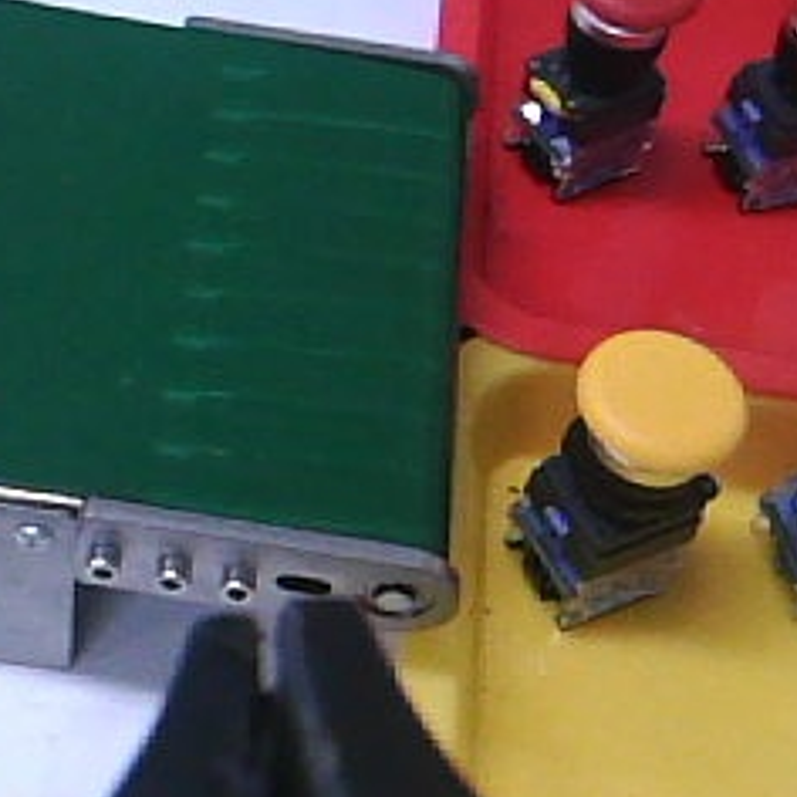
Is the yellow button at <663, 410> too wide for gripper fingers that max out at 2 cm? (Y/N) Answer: Y
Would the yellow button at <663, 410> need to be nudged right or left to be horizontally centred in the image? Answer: Left
